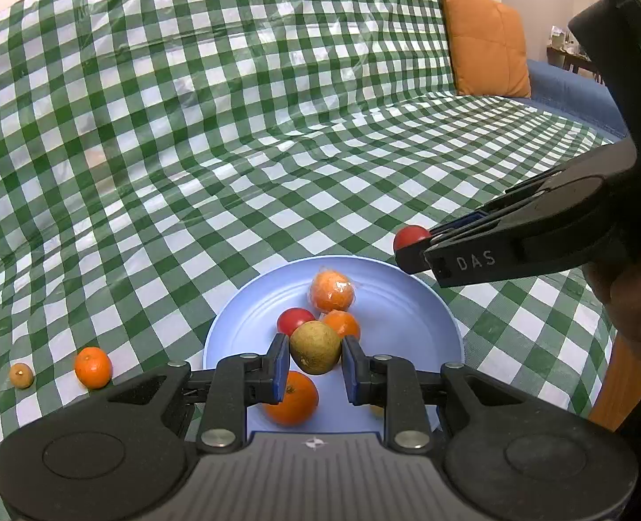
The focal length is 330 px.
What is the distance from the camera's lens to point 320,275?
28.0 centimetres

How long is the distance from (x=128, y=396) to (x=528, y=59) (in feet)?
5.488

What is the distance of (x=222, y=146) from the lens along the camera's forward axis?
563 millimetres

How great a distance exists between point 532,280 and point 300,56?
58.4 centimetres

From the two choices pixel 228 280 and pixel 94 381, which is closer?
pixel 94 381

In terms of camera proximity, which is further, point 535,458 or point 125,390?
point 125,390

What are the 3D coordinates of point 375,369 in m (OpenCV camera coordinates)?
(0.018, 0.036, 0.104)

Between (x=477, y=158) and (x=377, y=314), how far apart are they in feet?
1.413

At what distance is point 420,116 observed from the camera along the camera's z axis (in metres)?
0.708

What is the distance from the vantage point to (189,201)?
1.462ft

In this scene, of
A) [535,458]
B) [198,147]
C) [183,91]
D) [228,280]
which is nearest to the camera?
[535,458]

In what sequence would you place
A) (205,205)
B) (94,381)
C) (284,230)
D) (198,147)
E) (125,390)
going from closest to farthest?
(125,390) → (94,381) → (284,230) → (205,205) → (198,147)

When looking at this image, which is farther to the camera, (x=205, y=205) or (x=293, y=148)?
(x=293, y=148)

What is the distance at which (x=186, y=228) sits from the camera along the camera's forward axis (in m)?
0.395

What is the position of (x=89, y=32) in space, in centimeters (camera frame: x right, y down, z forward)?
(-36.4, -36.2, 32.6)

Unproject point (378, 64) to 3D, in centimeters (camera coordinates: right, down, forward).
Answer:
(14.2, -48.2, 69.8)

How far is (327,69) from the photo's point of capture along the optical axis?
0.626 meters

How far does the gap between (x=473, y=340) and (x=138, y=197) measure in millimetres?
492

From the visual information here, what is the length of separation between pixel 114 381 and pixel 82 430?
0.240m

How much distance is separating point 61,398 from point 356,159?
1.704 ft

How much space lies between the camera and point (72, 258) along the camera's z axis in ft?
1.180

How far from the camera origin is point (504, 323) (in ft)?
0.866

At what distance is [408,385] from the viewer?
0.276 ft
